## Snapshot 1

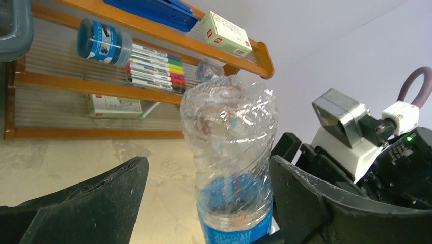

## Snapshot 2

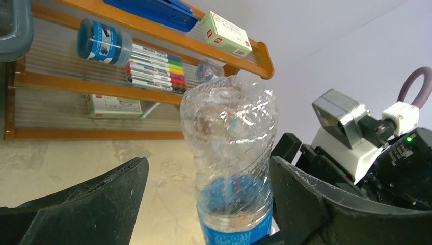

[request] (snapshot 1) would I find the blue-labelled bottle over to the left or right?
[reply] Left
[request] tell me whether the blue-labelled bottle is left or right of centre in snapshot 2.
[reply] Left
